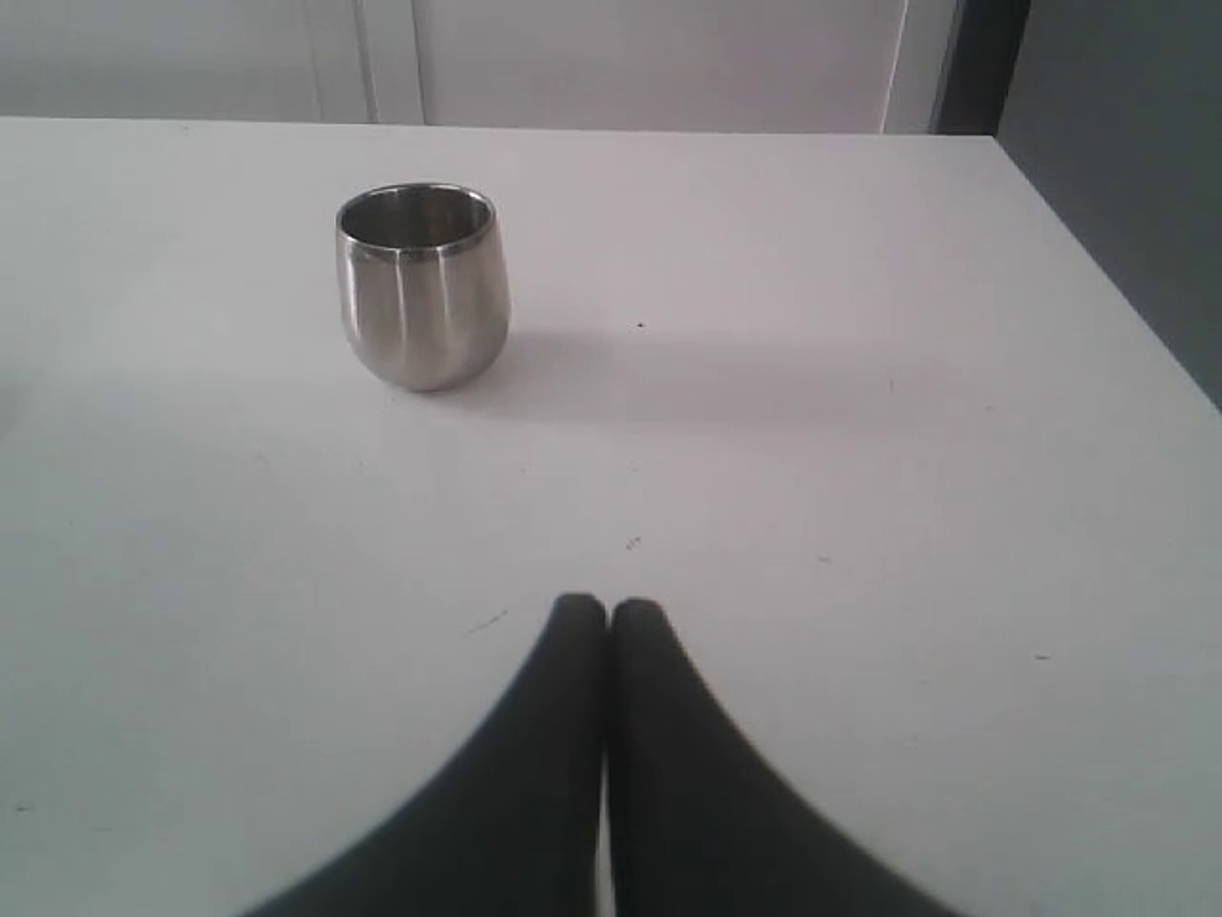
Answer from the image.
Q: How about the small steel cup, does it exceed 6.6 in across?
A: No.
Q: Tell me how far into the scene the small steel cup sits, measured from the camera. A rough figure will do.
A: In this image, the depth of the small steel cup is roughly 16 in.
